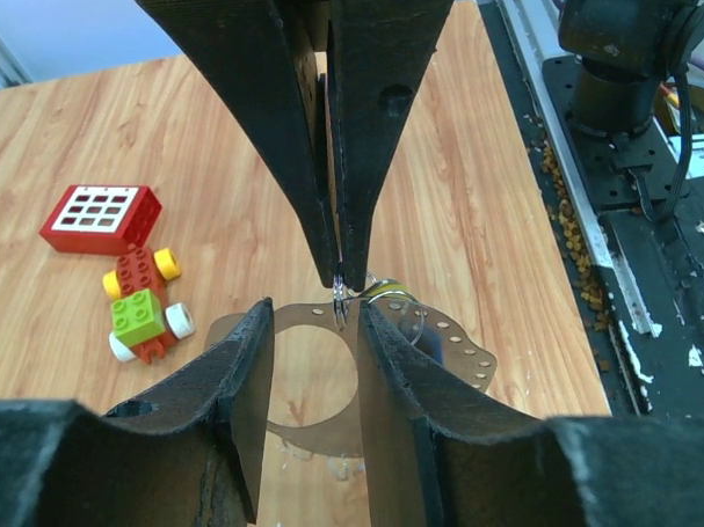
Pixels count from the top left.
Turning the image 90 degrees clockwise, in which half would the car at column 143, row 307 land, bottom or top? Top
Seen through the back of a slide of this image, which side holds the block at column 103, row 217, right or left? Right
Would shifting the gripper to the right, as the camera sees it, shrink its sideways misalignment with the block at column 103, row 217? No
